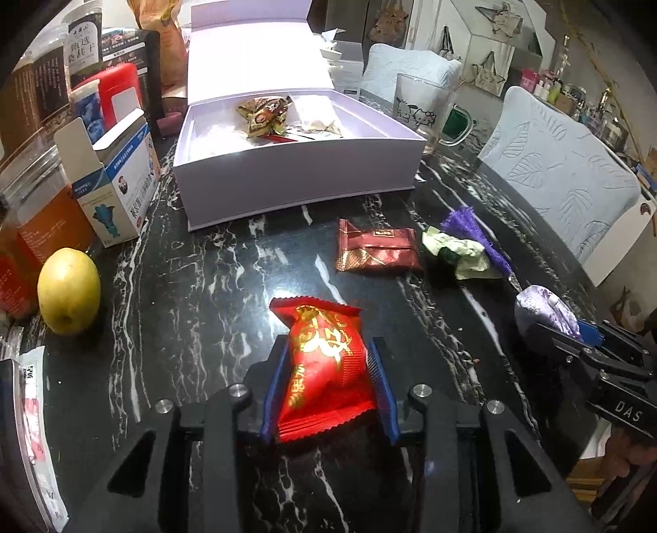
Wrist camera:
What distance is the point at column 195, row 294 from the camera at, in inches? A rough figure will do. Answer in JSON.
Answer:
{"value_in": 6}
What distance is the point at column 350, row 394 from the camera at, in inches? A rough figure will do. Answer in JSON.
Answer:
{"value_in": 4}
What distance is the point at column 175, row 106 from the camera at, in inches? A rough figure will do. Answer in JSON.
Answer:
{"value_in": 11}
